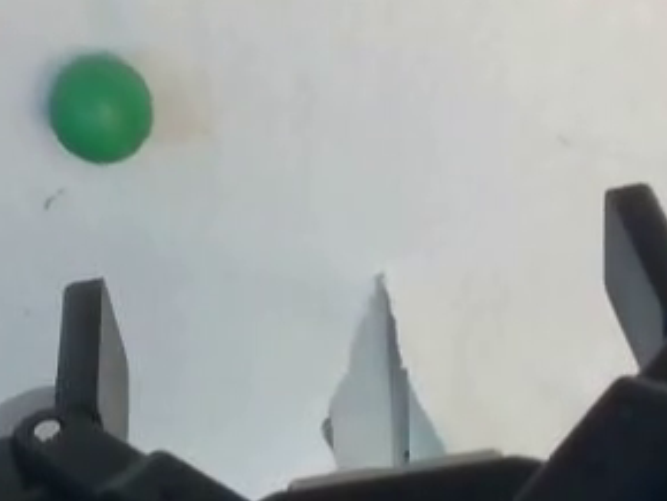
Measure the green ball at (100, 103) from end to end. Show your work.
True span ≈ 4.2 cm
Edges: (100, 54), (100, 162)
Span in pixels = 162 − 54 = 108 px
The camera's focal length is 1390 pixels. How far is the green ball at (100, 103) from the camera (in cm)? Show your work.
Depth = focal length × true span / span in pixels = 1390 × 4.2 / 108 = 54.1 cm
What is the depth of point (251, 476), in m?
0.757
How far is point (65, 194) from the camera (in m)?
0.637
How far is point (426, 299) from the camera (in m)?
0.666
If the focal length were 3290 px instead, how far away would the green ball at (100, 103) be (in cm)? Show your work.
Depth = focal length × true span / span in pixels = 3290 × 4.2 / 108 = 127.9 cm
